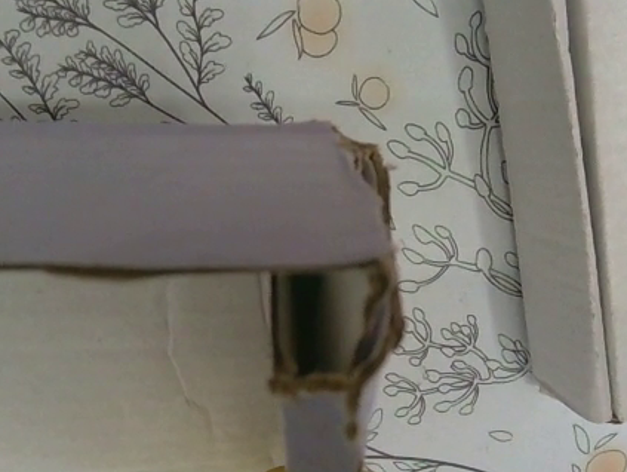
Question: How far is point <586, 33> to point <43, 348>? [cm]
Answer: 11.5

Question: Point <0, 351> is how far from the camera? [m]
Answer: 0.109

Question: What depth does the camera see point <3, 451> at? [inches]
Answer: 4.4

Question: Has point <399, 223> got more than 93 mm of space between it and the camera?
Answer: Yes

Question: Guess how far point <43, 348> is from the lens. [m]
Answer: 0.110

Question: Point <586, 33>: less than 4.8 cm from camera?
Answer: No

